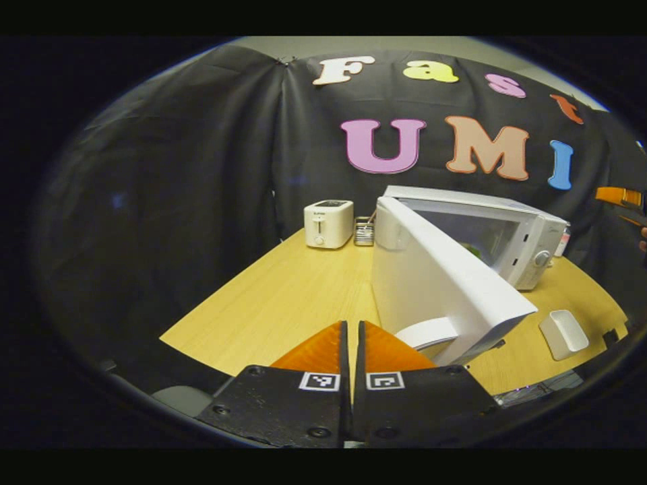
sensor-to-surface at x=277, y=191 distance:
95.4 centimetres
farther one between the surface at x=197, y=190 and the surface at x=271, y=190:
the surface at x=271, y=190
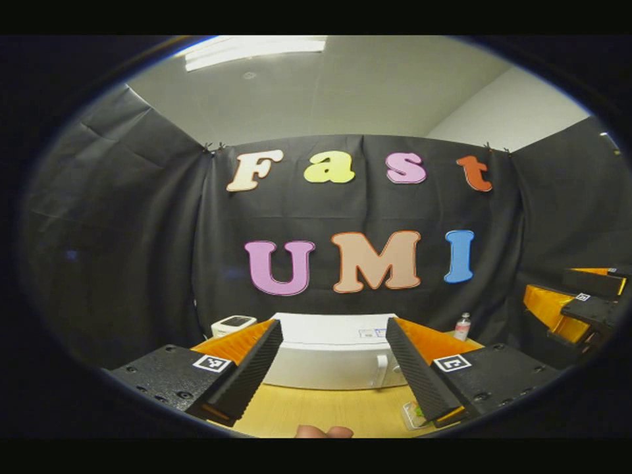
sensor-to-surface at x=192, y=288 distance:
78.9 centimetres
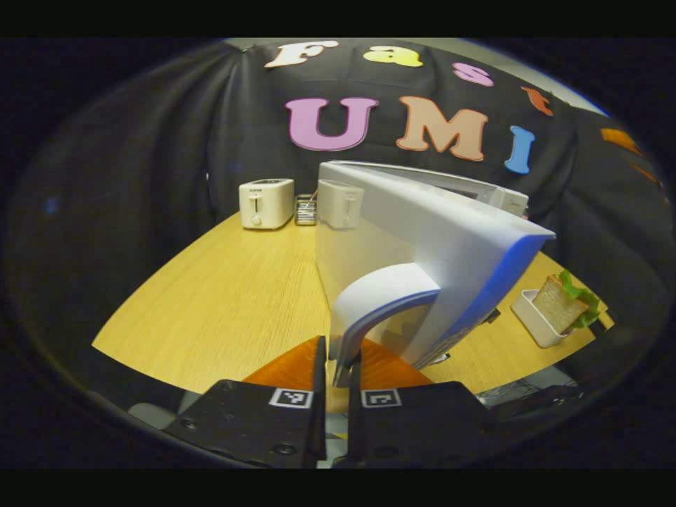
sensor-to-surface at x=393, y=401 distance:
6.1 centimetres
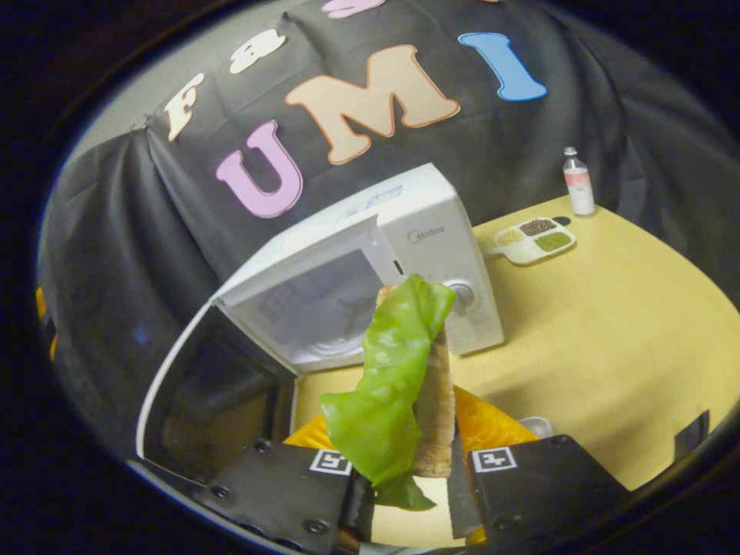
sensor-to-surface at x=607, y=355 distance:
19.1 centimetres
